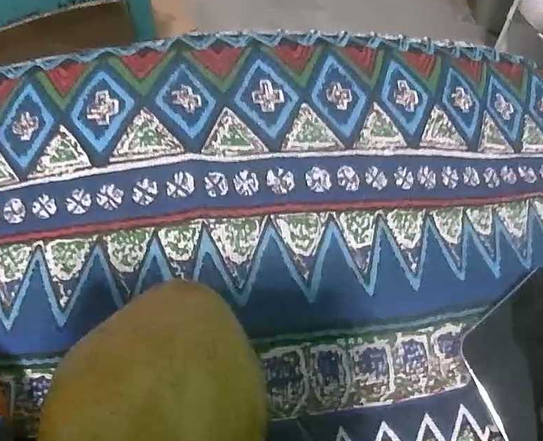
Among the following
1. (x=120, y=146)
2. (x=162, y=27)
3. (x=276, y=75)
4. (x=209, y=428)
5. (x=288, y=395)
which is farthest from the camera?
(x=162, y=27)

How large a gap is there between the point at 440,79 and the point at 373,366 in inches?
6.02

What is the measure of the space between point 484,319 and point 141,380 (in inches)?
5.54

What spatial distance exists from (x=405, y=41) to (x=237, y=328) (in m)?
0.194

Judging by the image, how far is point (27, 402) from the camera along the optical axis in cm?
12.3

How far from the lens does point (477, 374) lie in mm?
149

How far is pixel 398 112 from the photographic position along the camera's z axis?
200mm

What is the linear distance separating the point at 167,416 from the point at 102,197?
0.103m

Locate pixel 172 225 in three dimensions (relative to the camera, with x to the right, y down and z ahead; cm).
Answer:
(-3.8, 0.2, 16.2)

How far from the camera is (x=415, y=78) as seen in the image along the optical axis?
209 mm

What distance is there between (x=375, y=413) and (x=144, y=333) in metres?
0.094

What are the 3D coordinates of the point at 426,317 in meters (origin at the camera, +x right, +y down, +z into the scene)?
(0.065, 0.036, 0.165)

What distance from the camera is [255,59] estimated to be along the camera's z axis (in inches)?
7.64

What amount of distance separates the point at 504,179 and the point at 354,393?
0.139 m

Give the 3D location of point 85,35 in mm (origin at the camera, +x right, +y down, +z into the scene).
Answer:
(-165, -189, 369)

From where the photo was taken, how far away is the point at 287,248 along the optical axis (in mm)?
168

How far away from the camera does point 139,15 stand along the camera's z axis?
38.4 cm

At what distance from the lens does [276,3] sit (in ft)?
3.070

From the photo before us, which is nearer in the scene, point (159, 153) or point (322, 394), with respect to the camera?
point (322, 394)

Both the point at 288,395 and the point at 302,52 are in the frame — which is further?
the point at 302,52

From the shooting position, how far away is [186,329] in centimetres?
10.1

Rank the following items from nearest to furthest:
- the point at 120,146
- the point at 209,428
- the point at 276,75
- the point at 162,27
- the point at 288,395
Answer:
the point at 209,428 < the point at 288,395 < the point at 120,146 < the point at 276,75 < the point at 162,27
